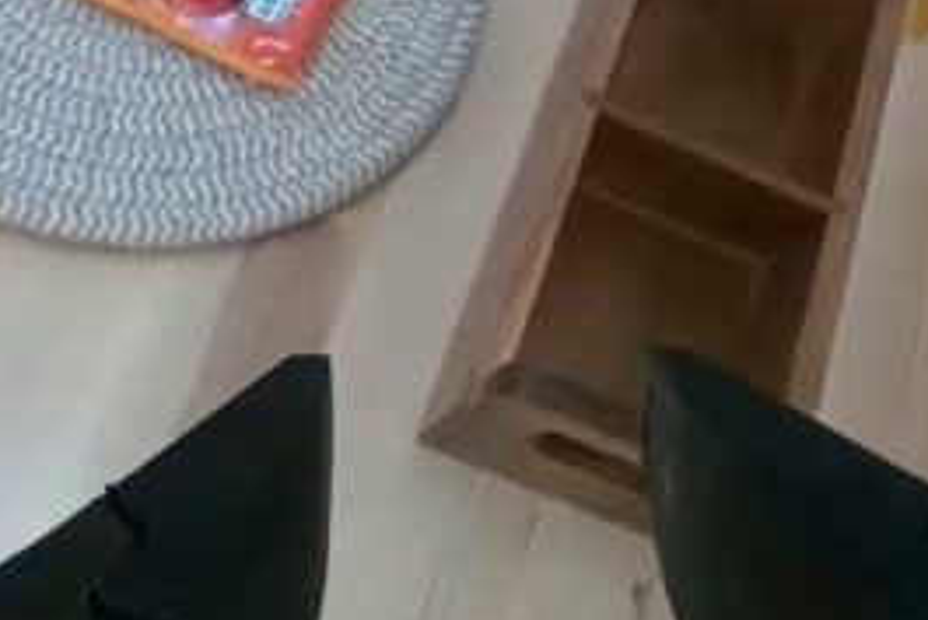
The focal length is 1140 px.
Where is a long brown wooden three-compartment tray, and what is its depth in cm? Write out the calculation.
Pixel: (677, 250)
Edge pixels: (584, 44), (873, 149)
Span in pixels = √((873 − 584)² + (149 − 44)²) = 307 px
True span ≈ 7.8 cm
Distance from the camera = focal length × true span ÷ span in pixels = 1140 × 7.8 ÷ 307 = 29.0 cm
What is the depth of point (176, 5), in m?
0.311
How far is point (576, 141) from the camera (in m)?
0.273
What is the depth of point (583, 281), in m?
0.306
